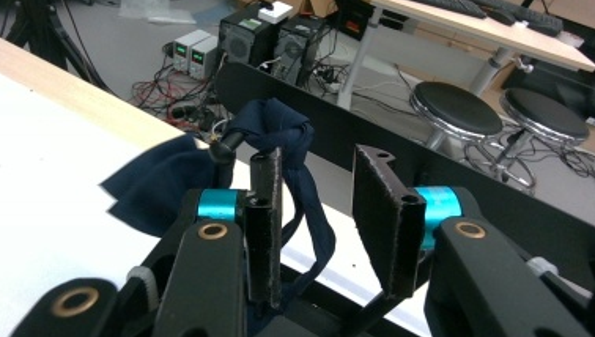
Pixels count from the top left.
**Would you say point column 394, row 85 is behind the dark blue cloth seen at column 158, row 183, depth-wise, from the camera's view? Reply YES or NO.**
YES.

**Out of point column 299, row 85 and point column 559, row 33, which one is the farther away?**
point column 299, row 85

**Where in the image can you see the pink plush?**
Pink plush not found.

